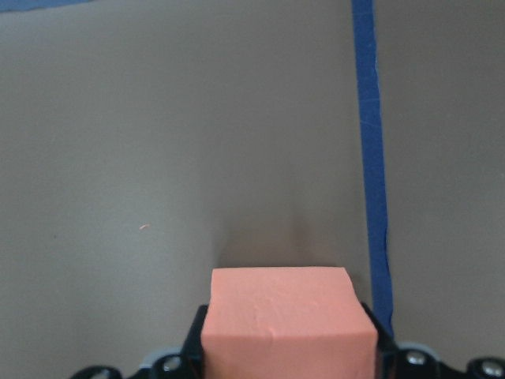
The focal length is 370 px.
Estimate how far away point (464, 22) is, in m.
0.16
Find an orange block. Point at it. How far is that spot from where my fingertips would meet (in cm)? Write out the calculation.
Where the fingertips would meet: at (281, 322), depth ~ 16.0 cm
Orange block: at (281, 323), depth ~ 12.7 cm
Ahead = object depth - fingertip depth = 12.7 - 16.0 = -3.3 cm
Right of the fingertips ~ -0.3 cm
Down from the fingertips ~ -1.2 cm
Total distance = sqrt(ahead**2 + right**2 + down**2) = sqrt((-3.3)**2 + (-0.3)**2 + (-1.2)**2) = 3.5 cm
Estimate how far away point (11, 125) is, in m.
0.17
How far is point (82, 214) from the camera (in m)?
0.18
